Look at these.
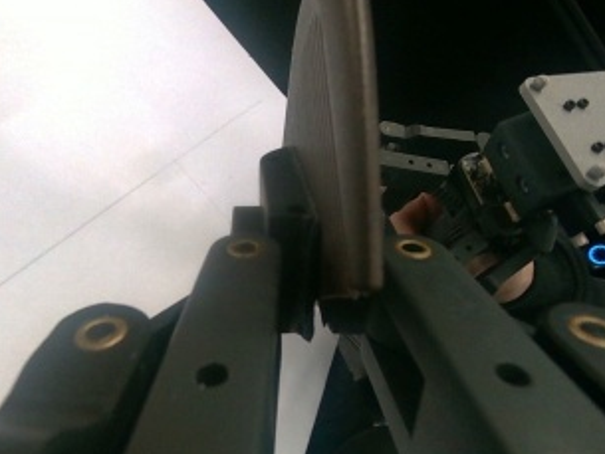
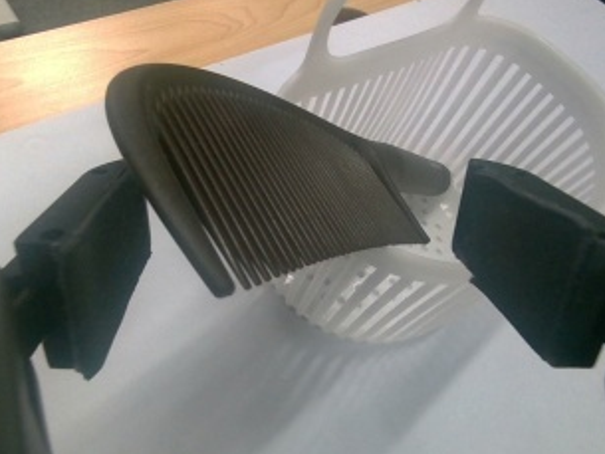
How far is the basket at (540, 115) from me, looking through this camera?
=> approx. 7.6 in
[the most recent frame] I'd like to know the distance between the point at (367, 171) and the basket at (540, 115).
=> approx. 4.3 in
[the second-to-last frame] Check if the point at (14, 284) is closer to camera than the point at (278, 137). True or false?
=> true
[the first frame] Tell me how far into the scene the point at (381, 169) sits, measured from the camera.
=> approx. 9.2 in
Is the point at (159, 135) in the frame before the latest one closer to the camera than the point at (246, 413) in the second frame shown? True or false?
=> false
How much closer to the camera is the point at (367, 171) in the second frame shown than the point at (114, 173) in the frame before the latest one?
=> 5.7 in
